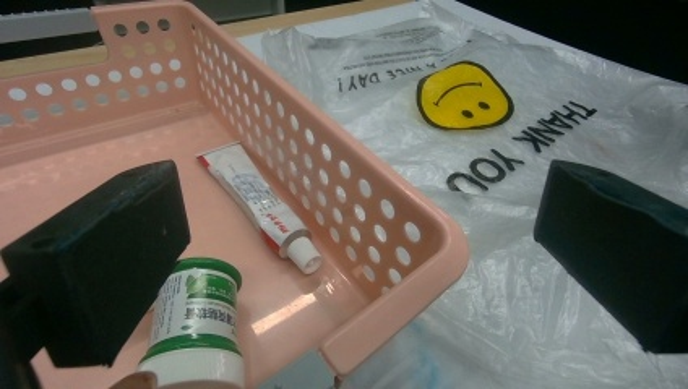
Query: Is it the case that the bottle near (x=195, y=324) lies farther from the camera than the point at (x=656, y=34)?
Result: no
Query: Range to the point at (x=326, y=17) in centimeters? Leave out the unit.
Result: 52.6
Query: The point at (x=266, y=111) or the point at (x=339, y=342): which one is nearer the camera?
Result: point at (x=339, y=342)
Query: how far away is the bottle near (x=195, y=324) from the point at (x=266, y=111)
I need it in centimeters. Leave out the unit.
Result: 12.6
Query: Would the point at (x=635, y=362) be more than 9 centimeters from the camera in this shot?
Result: yes
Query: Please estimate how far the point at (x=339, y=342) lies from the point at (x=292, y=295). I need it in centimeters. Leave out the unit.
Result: 10.1
